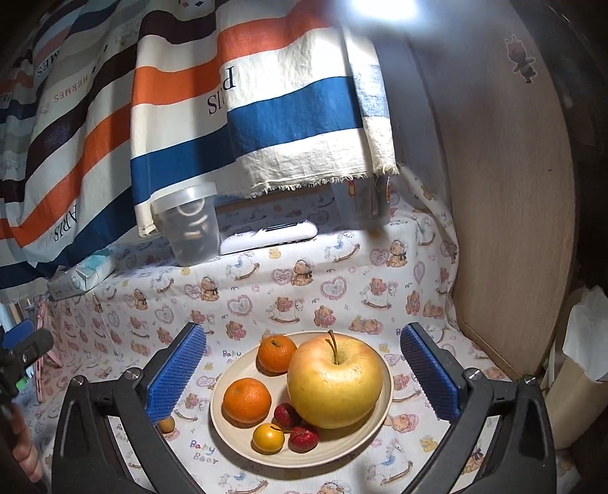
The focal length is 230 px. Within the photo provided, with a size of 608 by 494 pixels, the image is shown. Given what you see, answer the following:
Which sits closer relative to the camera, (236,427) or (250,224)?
(236,427)

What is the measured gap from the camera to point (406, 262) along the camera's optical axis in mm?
295

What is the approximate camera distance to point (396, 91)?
1.016 ft

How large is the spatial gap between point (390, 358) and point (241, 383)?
0.603 feet

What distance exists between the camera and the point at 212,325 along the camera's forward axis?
320mm

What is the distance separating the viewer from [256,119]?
23.7 centimetres

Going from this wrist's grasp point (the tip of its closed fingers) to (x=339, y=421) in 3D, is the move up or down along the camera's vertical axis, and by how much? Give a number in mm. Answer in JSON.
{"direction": "down", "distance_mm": 99}

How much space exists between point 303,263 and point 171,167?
27.1 centimetres

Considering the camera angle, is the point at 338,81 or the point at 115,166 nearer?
the point at 338,81

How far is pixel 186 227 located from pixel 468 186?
1.245 ft

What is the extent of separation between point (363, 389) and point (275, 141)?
262mm

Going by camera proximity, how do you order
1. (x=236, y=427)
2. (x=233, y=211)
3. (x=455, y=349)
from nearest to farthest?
1. (x=236, y=427)
2. (x=455, y=349)
3. (x=233, y=211)

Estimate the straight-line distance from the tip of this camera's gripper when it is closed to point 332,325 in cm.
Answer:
20.5

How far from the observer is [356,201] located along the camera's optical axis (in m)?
0.29

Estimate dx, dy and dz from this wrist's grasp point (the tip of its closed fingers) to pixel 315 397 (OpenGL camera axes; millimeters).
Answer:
(8, -73, -28)

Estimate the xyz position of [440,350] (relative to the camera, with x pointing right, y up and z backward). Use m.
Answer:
(0.055, -0.038, -0.077)

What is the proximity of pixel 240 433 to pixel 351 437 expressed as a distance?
4.35 inches

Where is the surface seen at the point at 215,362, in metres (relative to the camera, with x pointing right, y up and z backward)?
(-0.137, -0.163, -0.314)

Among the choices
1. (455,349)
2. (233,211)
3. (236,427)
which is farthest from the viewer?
(233,211)

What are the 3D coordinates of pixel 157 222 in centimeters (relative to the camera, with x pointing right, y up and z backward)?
(-21.3, 4.9, -28.7)

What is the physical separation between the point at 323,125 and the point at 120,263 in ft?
1.61

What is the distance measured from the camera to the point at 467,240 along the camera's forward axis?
257 millimetres

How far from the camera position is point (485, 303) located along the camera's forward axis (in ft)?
0.76

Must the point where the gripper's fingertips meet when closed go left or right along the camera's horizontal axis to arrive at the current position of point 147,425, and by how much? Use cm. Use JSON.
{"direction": "left", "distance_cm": 4.4}

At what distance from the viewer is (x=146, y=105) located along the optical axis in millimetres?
221

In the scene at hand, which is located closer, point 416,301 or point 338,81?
point 338,81

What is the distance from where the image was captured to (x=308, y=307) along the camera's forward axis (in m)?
0.32
